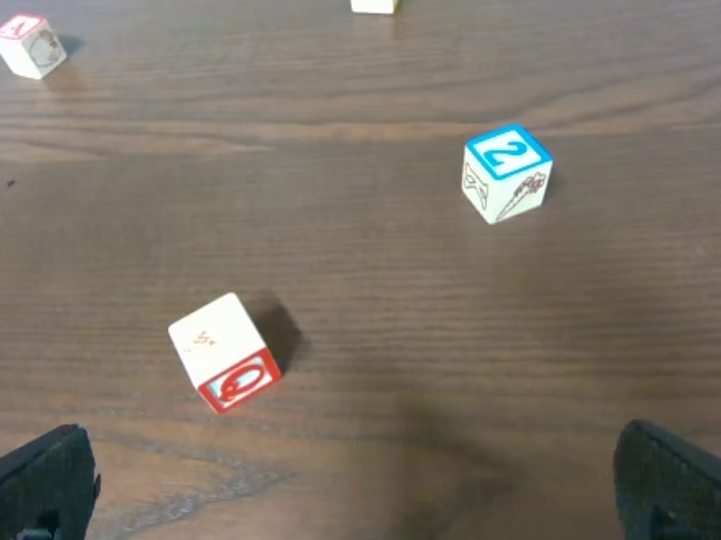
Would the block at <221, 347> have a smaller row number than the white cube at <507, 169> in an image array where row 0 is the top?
No
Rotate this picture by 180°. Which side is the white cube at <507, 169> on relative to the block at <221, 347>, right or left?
Left
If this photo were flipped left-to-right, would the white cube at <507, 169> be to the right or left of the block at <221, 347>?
Left
